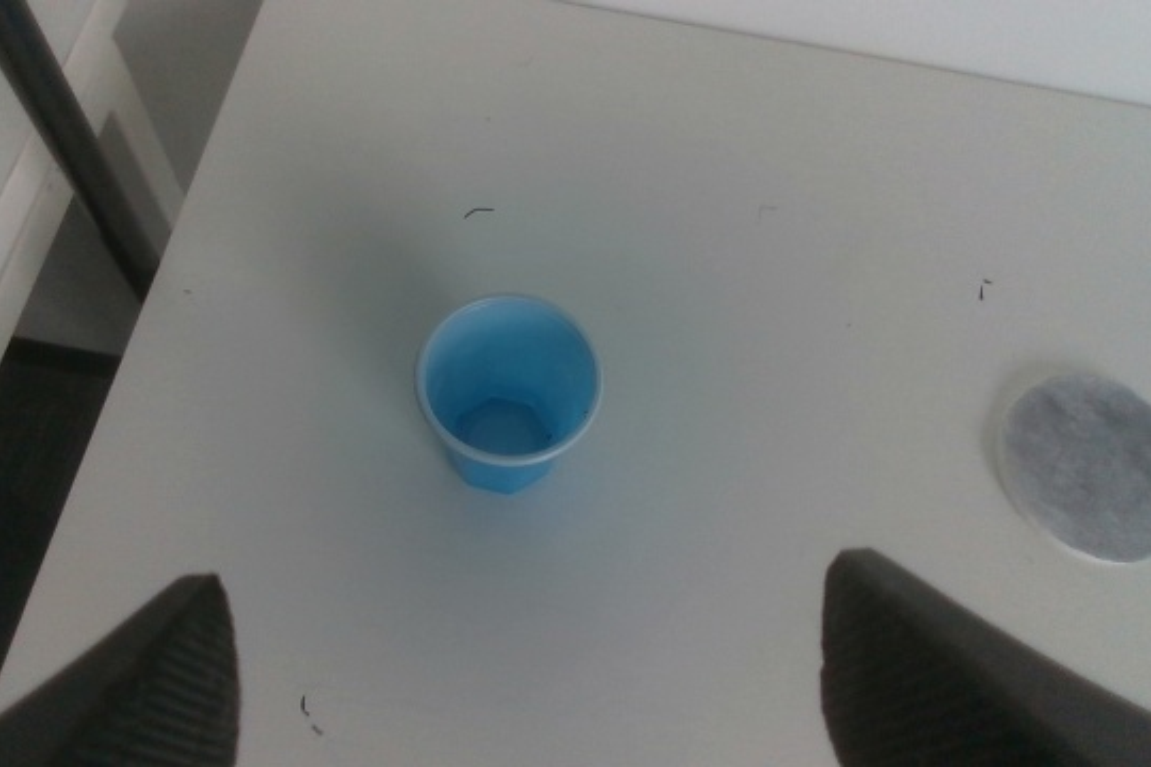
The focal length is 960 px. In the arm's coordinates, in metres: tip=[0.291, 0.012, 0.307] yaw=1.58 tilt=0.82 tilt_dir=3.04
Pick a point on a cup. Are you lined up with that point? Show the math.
Cup: at (508, 395)
Where the gripper would land if lowered vertically: below the picture
Error right in the picture ≈ 0.027 m
Error up in the picture ≈ 0.164 m
Picture right, in the arm's axes = (cos(yaw), sin(yaw)) = (cos(1.58), sin(1.58)) = (-0.009, 1.000)
Picture up, in the arm's axes = (-sin(yaw), cos(yaw)) = (-1.000, -0.009)
Move = error right × picture right + error up × picture up = 0.027 × (-0.009, 1.000) + 0.164 × (-1.000, -0.009) = (-0.164, 0.026) m
New position = tip + move = (0.291, 0.012) + (-0.164, 0.026) = (0.127, 0.038) m
Length of the move = √((-0.164)² + 0.026²) = 0.166 m
Lined up (within 0.02 m)? 0.166 ≥ 0.02, so no
